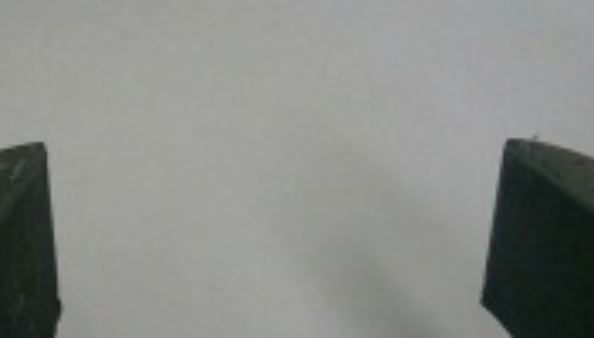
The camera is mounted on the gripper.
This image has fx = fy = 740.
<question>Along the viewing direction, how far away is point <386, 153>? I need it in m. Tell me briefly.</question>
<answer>The estimated depth of point <386, 153> from the camera is 0.171 m.</answer>
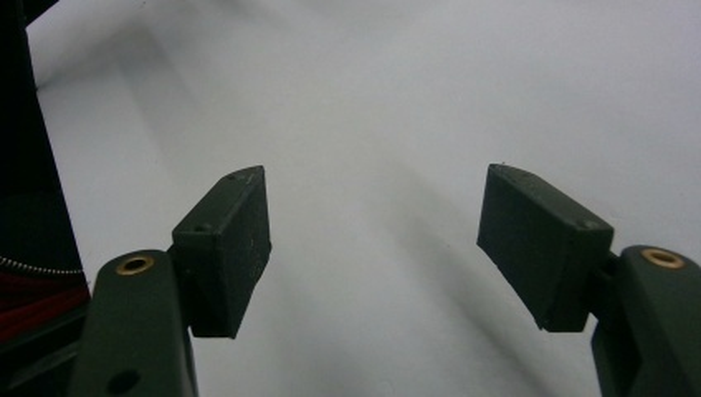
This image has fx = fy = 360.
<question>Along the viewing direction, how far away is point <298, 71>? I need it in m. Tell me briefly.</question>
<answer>The estimated depth of point <298, 71> from the camera is 0.230 m.</answer>
